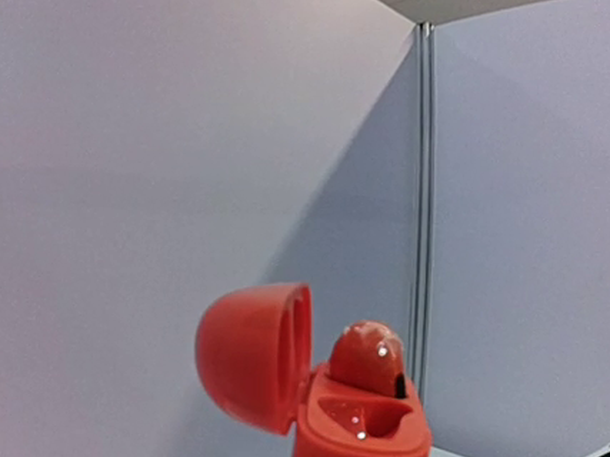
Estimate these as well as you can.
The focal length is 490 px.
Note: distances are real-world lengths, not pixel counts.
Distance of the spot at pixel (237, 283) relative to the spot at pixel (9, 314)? about 33.7 cm
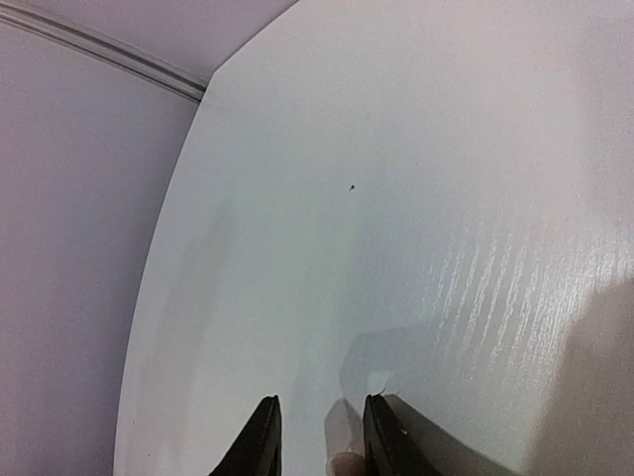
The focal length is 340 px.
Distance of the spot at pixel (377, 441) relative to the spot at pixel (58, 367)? about 52.8 cm
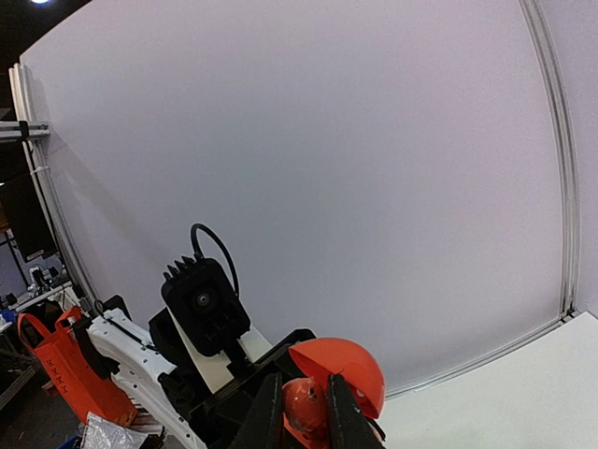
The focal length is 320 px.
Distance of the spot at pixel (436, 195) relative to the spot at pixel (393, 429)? about 43.3 cm
